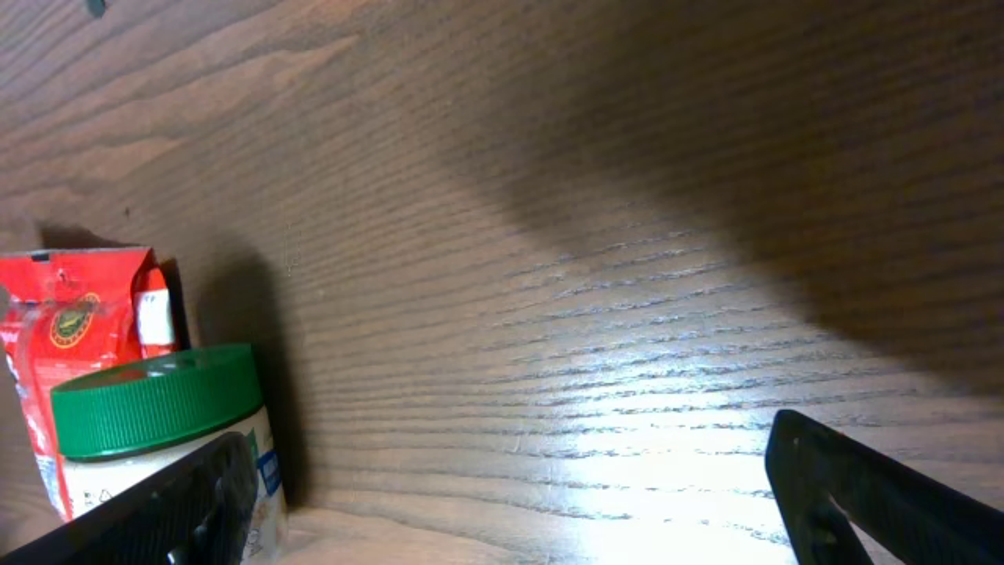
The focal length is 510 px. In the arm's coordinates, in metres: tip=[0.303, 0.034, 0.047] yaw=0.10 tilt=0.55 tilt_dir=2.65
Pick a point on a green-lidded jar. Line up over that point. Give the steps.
Green-lidded jar: pixel (157, 408)
Where the gripper would land: (592, 375)
Gap right in the image ≈ -0.133 m
Gap up in the image ≈ -0.018 m
Image right, in the arm's axes = (cos(yaw), sin(yaw)) = (cos(0.10), sin(0.10)) = (0.995, 0.100)
Image up, in the arm's axes = (-sin(yaw), cos(yaw)) = (-0.100, 0.995)
Move = gap right * image right + gap up * image up = -0.133 * (0.995, 0.100) + (-0.018) * (-0.100, 0.995) = (-0.131, -0.031) m
Target = tip + move = (0.303, 0.034) + (-0.131, -0.031) = (0.172, 0.003) m
Distance to move = sqrt((-0.131)^2 + (-0.031)^2) = 0.135 m
Lined up before the move (within 0.02 m)? 0.135 >= 0.02, so no
